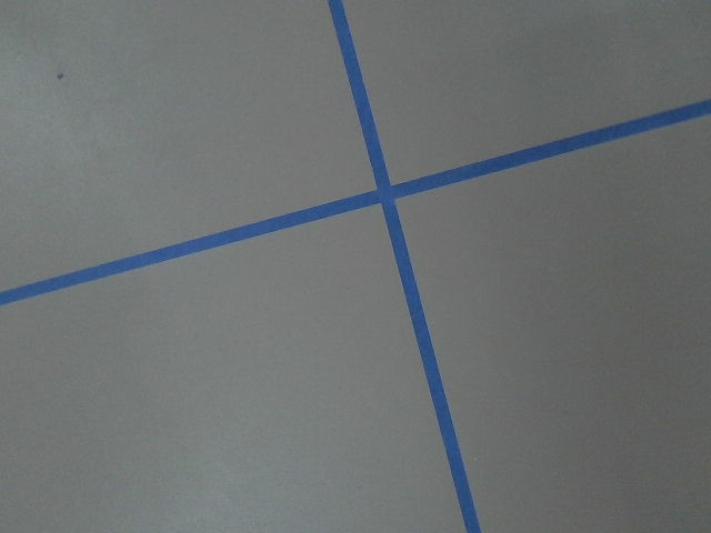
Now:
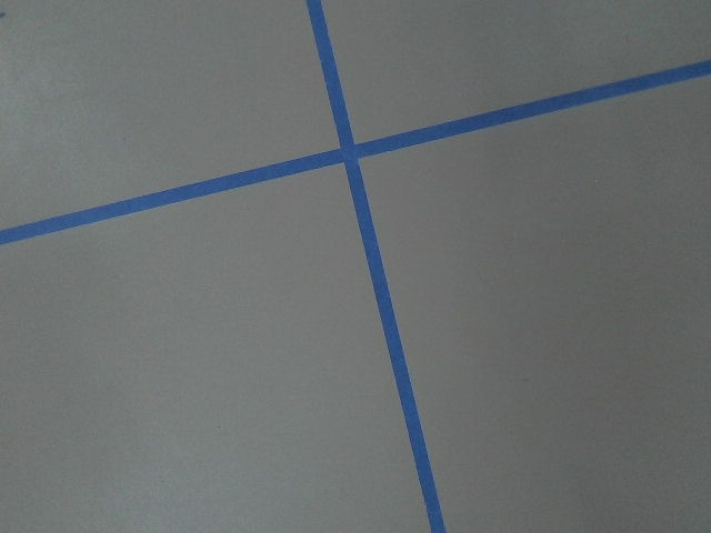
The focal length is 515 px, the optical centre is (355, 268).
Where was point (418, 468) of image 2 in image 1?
[459, 497]
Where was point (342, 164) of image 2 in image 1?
[379, 205]
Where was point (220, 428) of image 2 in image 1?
[269, 458]
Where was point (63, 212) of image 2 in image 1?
[120, 257]
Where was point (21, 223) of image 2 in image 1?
[82, 268]
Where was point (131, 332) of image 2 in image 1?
[184, 368]
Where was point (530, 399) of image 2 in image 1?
[570, 431]
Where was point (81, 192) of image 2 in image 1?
[136, 238]
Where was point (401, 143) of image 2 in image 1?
[436, 183]
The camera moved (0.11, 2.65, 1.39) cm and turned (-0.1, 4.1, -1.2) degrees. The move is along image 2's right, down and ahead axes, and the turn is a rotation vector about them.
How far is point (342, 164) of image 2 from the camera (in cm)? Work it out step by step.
In image 1: (379, 205)
Lens distortion: small
Corrected for the turn = (379, 205) rotated by (0.1, -4.1, 1.2) degrees = (343, 204)
Shift in y = 204 - 164 = 40 px
Pixels from centre = 204 - 268 = -64 px
Depth = (focal length · move down - pixels from centre · move ahead) / shift = (515 · 2.65 - (-64) · 1.39) / 40 = (1364.75 - (-88.96)) / 40 = 1453.71 / 40 = 36.3 cm
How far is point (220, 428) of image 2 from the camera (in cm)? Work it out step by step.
In image 1: (269, 458)
Lens distortion: small
Corrected for the turn = (269, 458) rotated by (0.1, -4.1, 1.2) degrees = (227, 458)
Shift in y = 458 - 428 = 30 px
Pixels from centre = 458 - 268 = 190 px
Depth = (focal length · move down - pixels from centre · move ahead) / shift = (515 · 2.65 - 190 · 1.39) / 30 = (1364.75 - 264.1) / 30 = 1100.65 / 30 = 36.7 cm
